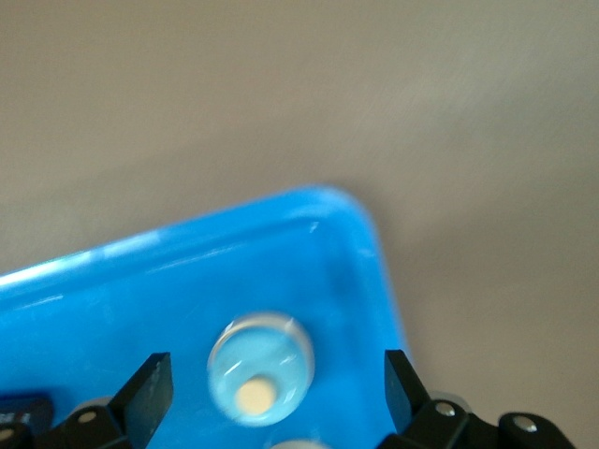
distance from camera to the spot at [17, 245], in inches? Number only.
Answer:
9.0
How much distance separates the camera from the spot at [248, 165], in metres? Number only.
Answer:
0.224
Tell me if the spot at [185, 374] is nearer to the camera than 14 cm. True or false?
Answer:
False.
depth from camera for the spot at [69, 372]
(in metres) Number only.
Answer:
0.234
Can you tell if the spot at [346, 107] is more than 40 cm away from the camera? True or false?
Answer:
False.
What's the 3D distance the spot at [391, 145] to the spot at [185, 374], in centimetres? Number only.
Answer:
19.7
